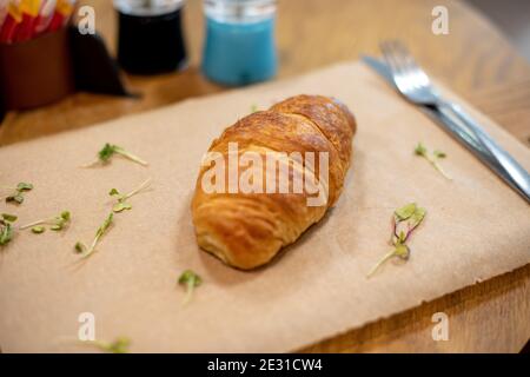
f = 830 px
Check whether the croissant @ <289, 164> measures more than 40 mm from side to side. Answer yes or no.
yes

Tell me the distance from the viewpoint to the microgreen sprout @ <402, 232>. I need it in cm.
53.8 cm

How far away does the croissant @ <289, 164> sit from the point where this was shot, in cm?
52.3 cm

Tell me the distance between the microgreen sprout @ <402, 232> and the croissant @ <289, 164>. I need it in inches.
3.4 in

